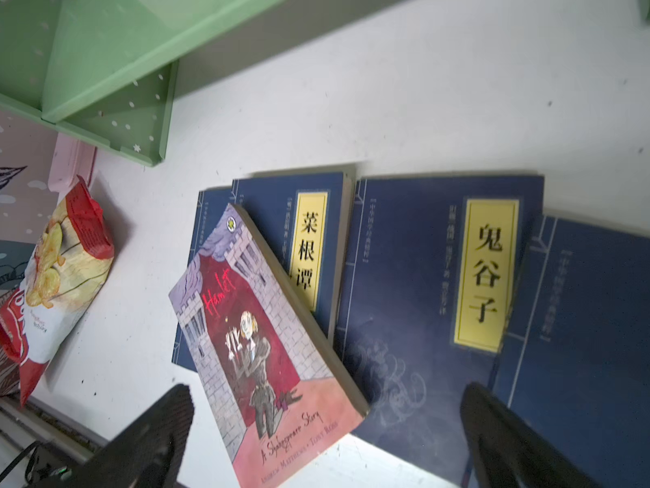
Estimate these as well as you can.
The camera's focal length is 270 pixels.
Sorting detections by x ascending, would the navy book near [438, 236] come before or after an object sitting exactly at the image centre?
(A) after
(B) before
(A)
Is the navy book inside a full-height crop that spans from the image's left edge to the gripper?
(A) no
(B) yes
(A)
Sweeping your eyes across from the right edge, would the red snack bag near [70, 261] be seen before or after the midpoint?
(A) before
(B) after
(B)
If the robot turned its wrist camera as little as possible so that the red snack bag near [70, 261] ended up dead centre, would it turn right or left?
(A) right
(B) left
(B)
